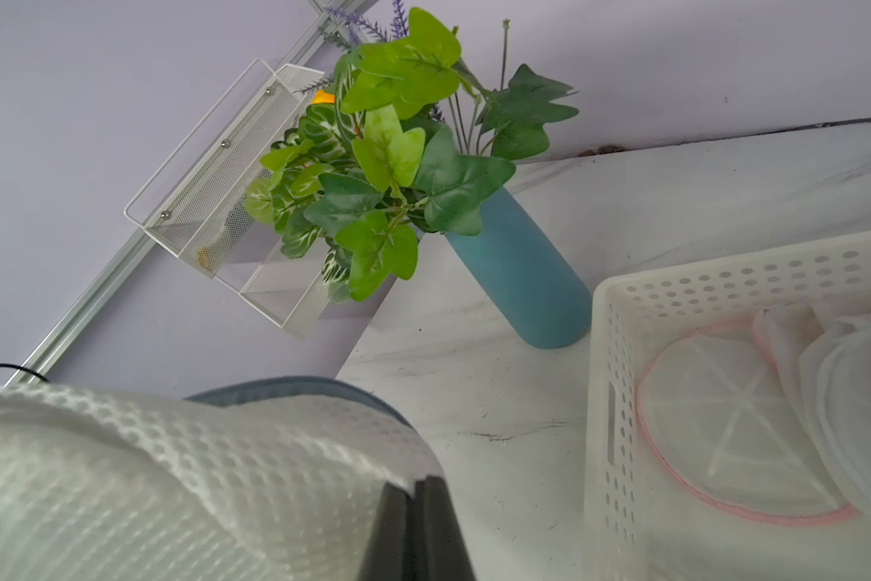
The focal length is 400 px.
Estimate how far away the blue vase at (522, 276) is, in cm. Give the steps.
Physical span ≈ 8.5 cm
Edges: (492, 301), (556, 250)
Apparent span = sqrt((556 - 492)^2 + (301 - 250)^2) = 82 px
Distance from the camera = focal length * physical span / apparent span = 400 * 8.5 / 82 = 41.5 cm
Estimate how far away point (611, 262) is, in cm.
50.3
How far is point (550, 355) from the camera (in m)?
0.489
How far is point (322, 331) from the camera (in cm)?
81.0
